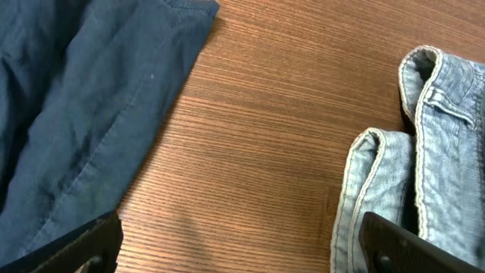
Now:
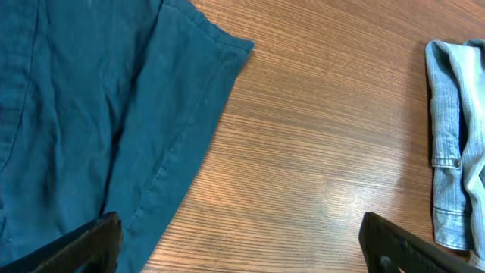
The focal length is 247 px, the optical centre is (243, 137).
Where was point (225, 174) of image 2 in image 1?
[181, 176]
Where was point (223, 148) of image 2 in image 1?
[180, 141]
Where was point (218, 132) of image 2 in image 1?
[174, 120]
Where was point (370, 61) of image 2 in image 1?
[383, 34]
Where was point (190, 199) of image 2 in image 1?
[130, 210]
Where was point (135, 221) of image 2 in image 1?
[41, 237]
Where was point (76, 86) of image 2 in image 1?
out of view
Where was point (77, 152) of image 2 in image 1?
out of view
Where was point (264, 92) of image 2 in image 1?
[238, 70]
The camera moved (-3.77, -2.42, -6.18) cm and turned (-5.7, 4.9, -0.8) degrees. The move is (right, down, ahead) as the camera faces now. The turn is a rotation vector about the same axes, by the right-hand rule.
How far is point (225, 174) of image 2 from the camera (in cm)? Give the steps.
Match in image 1: (181, 176)
Lens distortion: small
Corrected for the turn = (181, 176) rotated by (5.7, -4.9, 0.8) degrees = (158, 151)
Shift in x = 158 - 225 = -67 px
Pixels from centre = 158 - 243 = -85 px
Depth = (focal length * move right - pixels from centre * move ahead) / shift = (247 * (-3.77) - (-85) * (-6.18)) / (-67) = (-931.19 - 525.3) / (-67) = -1456.49 / (-67) = 21.7 cm
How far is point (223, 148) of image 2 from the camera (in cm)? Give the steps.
Match in image 1: (180, 141)
Lens distortion: small
Corrected for the turn = (180, 141) rotated by (5.7, -4.9, 0.8) degrees = (157, 115)
Shift in x = 157 - 223 = -66 px
Pixels from centre = 157 - 243 = -86 px
Depth = (focal length * move right - pixels from centre * move ahead) / shift = (247 * (-3.77) - (-86) * (-6.18)) / (-66) = (-931.19 - 531.48) / (-66) = -1462.67 / (-66) = 22.2 cm
